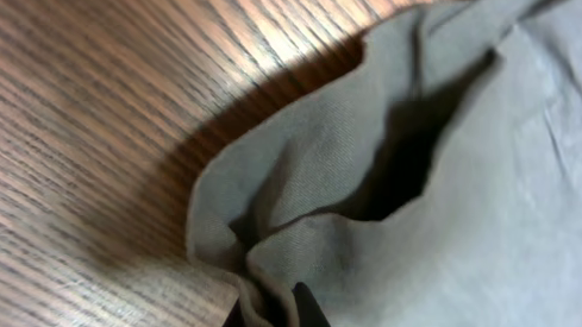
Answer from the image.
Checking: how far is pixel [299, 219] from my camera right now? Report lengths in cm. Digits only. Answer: 10.9
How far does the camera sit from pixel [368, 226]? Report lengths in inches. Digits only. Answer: 4.6
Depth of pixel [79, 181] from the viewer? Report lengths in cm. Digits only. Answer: 9.3
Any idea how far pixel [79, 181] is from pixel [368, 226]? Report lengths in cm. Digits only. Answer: 8.0
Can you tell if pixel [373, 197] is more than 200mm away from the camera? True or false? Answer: false
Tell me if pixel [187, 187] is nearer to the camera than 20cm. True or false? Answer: true
